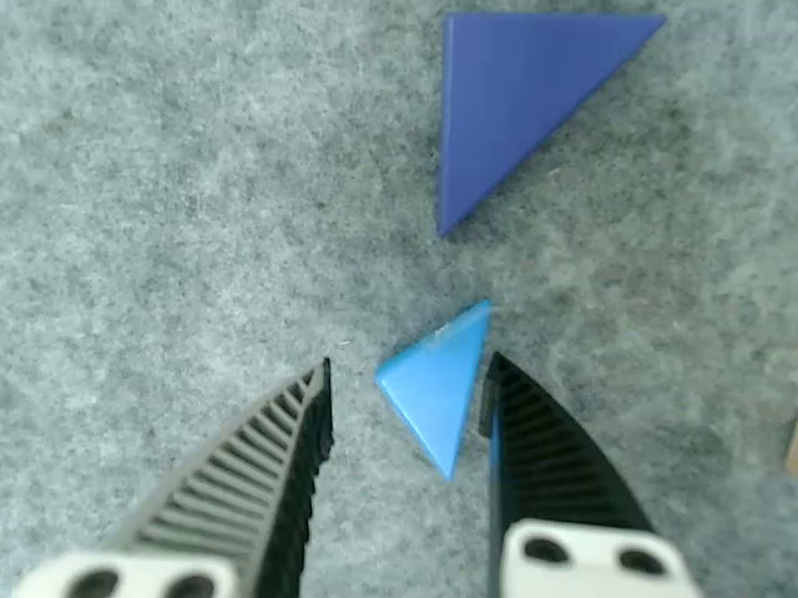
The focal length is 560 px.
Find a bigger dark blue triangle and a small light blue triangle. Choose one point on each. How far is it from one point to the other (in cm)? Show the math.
Bigger dark blue triangle: at (511, 94), depth ≈ 12.6 cm
Small light blue triangle: at (437, 380), depth ≈ 14.1 cm
Offset in the image plane ≈ 6.8 cm
Depth offset = 14.1 - 12.6 = 1.5 cm
Straight-line distance = sqrt(offset in the image plane^2 + depth offset^2) = sqrt(6.8^2 + 1.5^2) = 7.0 cm
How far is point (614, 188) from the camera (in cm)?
14.0
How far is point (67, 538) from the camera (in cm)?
15.9
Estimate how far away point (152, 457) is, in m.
0.154
